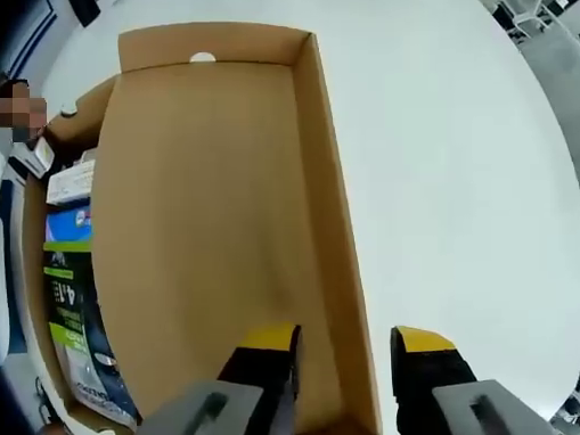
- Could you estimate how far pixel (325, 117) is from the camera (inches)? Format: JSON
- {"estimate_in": 5.4}
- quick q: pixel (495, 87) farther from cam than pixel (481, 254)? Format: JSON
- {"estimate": true}
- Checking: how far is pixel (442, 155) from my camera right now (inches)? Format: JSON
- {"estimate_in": 7.2}
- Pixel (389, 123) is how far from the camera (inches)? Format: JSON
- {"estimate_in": 7.0}
